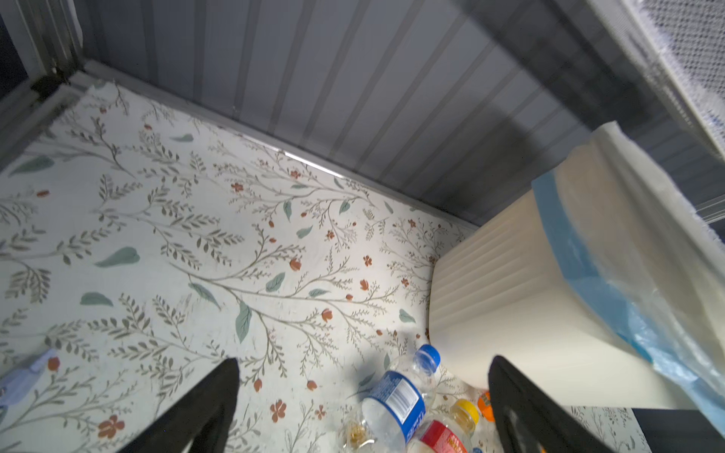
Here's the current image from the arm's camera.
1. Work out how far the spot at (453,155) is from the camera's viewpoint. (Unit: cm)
48.5 cm
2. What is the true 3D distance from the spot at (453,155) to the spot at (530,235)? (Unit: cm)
24.1 cm
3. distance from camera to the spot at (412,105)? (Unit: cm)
40.6 cm
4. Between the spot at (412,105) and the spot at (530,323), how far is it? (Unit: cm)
32.3 cm
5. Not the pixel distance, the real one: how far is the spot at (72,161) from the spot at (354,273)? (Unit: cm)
33.7 cm
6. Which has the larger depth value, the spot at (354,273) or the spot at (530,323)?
The spot at (354,273)
